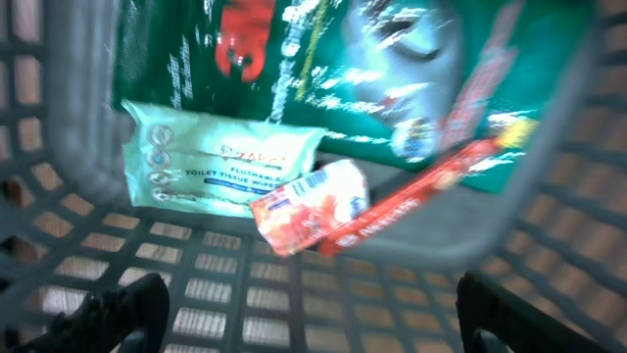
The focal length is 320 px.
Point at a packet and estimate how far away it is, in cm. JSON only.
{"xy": [208, 161], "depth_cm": 20.3}
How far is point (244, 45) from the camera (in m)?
0.196
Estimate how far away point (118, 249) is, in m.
0.194
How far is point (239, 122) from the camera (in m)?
0.205
